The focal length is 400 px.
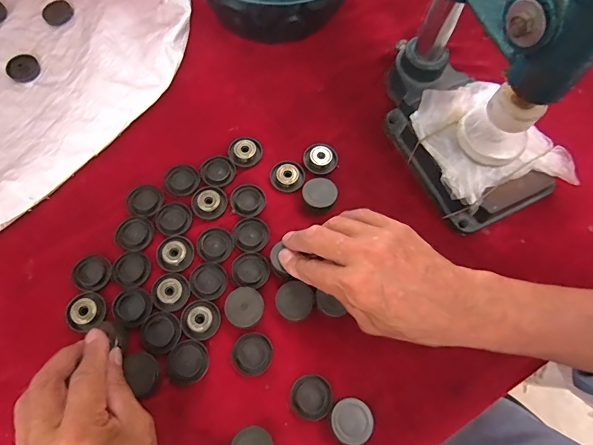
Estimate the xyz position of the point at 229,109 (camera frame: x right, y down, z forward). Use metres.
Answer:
(-0.072, -0.120, 0.422)

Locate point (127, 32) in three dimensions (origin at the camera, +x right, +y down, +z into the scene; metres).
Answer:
(-0.191, -0.215, 0.444)

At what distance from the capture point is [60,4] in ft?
1.463

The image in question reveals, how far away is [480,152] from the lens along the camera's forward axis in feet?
1.201

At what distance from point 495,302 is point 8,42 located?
1.805 ft

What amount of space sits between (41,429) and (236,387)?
0.139m

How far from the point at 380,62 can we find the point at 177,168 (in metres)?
0.252

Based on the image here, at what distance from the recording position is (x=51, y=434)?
23.3cm

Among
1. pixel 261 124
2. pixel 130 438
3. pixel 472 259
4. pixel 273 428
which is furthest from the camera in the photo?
pixel 261 124

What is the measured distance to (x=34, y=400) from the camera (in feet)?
0.820

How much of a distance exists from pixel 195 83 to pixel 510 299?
0.360 m

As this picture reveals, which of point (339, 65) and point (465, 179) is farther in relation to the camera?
point (339, 65)

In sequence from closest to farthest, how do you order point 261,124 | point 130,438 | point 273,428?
point 130,438 < point 273,428 < point 261,124

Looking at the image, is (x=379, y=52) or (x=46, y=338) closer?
(x=46, y=338)

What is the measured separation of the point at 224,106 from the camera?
42.3 cm

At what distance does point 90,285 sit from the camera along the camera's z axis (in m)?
0.345

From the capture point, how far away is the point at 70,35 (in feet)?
1.439

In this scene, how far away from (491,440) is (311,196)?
352 millimetres

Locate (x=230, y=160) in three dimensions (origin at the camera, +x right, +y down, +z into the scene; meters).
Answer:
(-0.066, -0.061, 0.395)

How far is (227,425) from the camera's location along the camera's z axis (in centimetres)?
31.5

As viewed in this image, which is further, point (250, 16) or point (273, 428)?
point (250, 16)

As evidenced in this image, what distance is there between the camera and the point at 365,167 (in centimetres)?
40.3

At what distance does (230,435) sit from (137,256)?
0.171 meters
